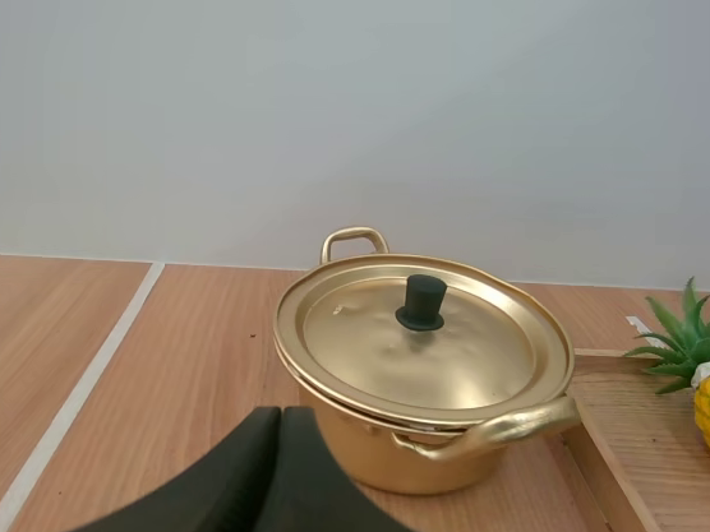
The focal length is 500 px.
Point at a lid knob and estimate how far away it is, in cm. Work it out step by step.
Position in the image: (425, 290)
Endpoints: (419, 331), (423, 275)
Size in the image = sqrt((423 - 419)^2 + (331 - 275)^2) = 56 px
True size ≈ 3.2 cm
Depth = focal length * true size / size in the image = 500 * 3.2 / 56 = 28.6 cm
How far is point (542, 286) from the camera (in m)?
0.502
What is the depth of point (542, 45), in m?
0.390
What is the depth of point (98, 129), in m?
0.422
